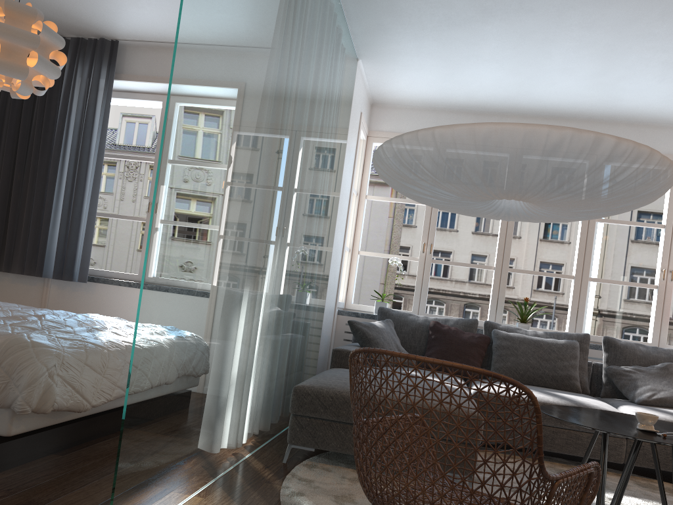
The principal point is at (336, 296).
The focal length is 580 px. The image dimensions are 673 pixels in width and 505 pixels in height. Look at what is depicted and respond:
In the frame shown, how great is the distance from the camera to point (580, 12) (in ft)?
11.6

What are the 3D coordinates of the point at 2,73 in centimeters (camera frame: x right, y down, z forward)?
(-187, -124, 326)

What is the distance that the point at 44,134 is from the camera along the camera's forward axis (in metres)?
4.85

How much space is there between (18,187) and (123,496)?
398 centimetres

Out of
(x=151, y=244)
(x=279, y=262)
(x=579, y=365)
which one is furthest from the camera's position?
(x=579, y=365)

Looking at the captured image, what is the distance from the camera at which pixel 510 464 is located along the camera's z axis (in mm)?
3558

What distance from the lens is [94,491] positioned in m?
2.24

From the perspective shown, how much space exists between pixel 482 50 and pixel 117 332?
10.3 feet

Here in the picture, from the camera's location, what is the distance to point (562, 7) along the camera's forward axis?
3488 mm

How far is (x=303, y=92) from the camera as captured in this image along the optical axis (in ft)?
10.4

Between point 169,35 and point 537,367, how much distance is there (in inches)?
152

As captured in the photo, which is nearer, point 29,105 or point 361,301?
point 29,105

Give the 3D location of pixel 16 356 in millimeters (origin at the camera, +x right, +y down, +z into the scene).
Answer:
(-1242, 235, 2258)

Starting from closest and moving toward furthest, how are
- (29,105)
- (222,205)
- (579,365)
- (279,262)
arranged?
(222,205)
(279,262)
(579,365)
(29,105)

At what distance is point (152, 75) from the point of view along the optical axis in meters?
4.88

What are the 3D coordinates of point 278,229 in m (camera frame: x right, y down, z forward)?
(-0.30, -0.35, 3.03)

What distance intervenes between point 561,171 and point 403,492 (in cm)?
144

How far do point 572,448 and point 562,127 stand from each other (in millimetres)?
2204

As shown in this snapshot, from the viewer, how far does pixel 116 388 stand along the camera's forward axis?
277 cm

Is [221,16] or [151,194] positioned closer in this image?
[221,16]

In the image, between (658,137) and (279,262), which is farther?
(658,137)

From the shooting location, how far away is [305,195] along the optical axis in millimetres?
3490

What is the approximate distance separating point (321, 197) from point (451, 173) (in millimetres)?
1445
